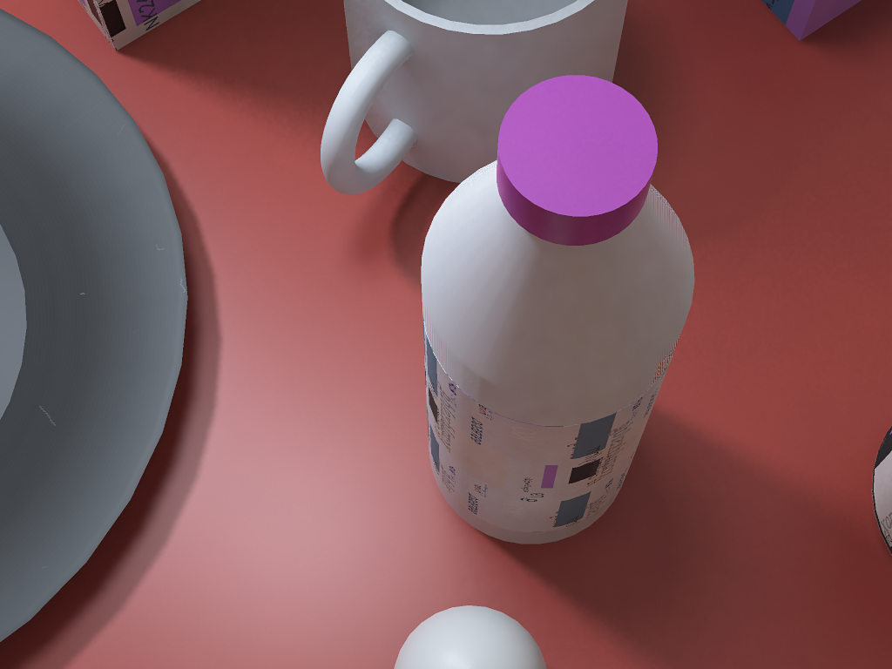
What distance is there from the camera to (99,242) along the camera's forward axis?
1.570 ft

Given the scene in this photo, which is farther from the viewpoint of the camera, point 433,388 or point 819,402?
point 819,402

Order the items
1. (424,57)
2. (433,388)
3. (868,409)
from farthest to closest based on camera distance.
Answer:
(868,409)
(424,57)
(433,388)

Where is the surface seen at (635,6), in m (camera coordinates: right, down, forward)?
(0.065, -0.113, 0.524)

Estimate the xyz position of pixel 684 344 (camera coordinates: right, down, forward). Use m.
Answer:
(0.075, 0.003, 0.479)

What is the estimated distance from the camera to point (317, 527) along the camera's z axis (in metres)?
0.46

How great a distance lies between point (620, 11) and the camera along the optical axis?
44.8 centimetres

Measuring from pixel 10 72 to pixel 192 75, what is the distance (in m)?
0.06

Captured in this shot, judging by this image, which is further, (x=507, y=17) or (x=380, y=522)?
(x=507, y=17)

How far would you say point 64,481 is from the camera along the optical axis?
45.0cm

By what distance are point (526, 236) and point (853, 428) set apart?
8.06 inches

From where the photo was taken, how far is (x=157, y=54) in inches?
20.38

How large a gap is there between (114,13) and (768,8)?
22.1cm

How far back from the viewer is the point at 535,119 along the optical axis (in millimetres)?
289

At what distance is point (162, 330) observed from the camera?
46.2 cm

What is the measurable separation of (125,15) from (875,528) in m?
0.29

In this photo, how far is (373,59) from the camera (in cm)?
42.5
